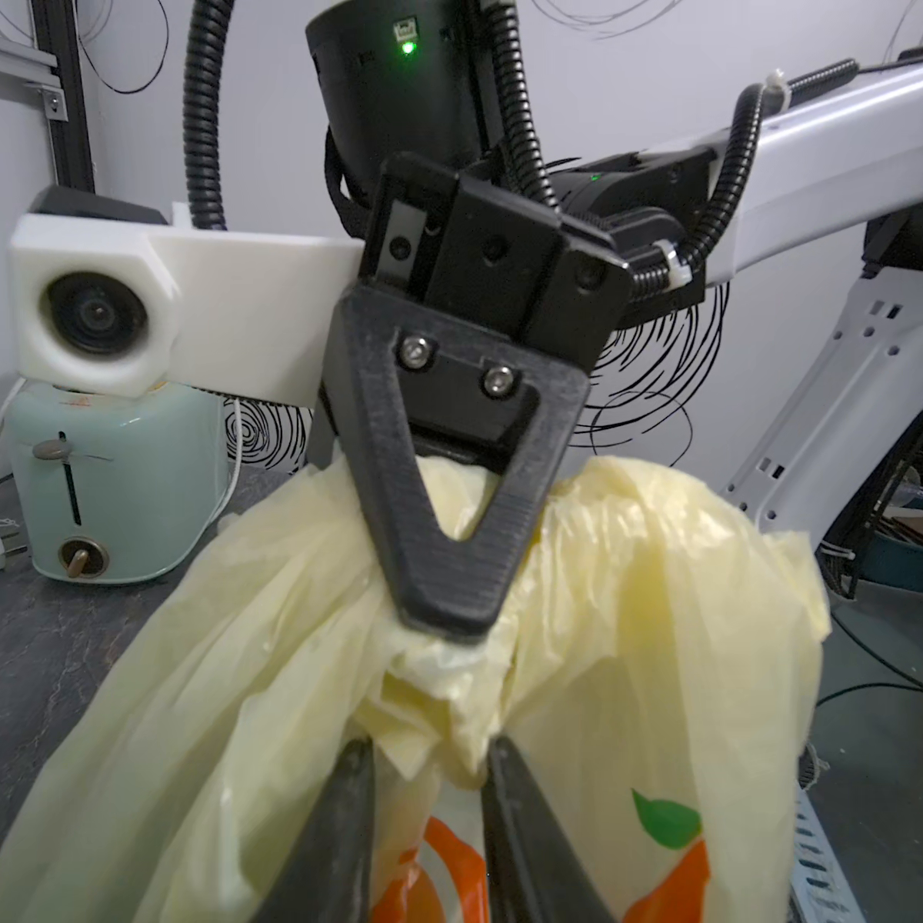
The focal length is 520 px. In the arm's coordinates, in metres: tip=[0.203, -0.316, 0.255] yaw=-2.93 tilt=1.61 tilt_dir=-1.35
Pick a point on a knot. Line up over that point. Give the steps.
Knot: pixel (431, 695)
Spot straight below the gripper: (426, 758)
Error right in the picture: about -0.001 m
Error up in the picture: about -0.006 m (measured in the arm's xy plane; from this camera angle, the point appears above the landing spot)
Picture right, in the arm's axes = (cos(yaw), sin(yaw)) = (cos(-2.93), sin(-2.93)) = (-0.978, -0.210)
Picture up, in the arm's axes = (-sin(yaw), cos(yaw)) = (0.210, -0.978)
Move = error right * picture right + error up * picture up = -0.001 * (-0.978, -0.210) + (-0.006) * (0.210, -0.978) = (0.000, 0.006) m
Goal = tip + move = (0.203, -0.316) + (0.000, 0.006) = (0.203, -0.310) m
Distance to move = sqrt(0.000^2 + 0.006^2) = 0.006 m
Lined up already (within 0.02 m)? 0.006 < 0.02, so yes
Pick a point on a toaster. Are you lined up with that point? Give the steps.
Toaster: pixel (108, 496)
Spot straight below the gripper: (426, 758)
Error right in the picture: about -0.248 m
Error up in the picture: about 0.317 m
Picture right, in the arm's axes = (cos(yaw), sin(yaw)) = (cos(-2.93), sin(-2.93)) = (-0.978, -0.210)
Picture up, in the arm's axes = (-sin(yaw), cos(yaw)) = (0.210, -0.978)
Move = error right * picture right + error up * picture up = -0.248 * (-0.978, -0.210) + 0.317 * (0.210, -0.978) = (0.309, -0.258) m
Goal = tip + move = (0.203, -0.316) + (0.309, -0.258) = (0.512, -0.574) m
Distance to move = sqrt(0.309^2 + (-0.258)^2) = 0.403 m
Lined up (within 0.02 m)? 0.403 >= 0.02, so no
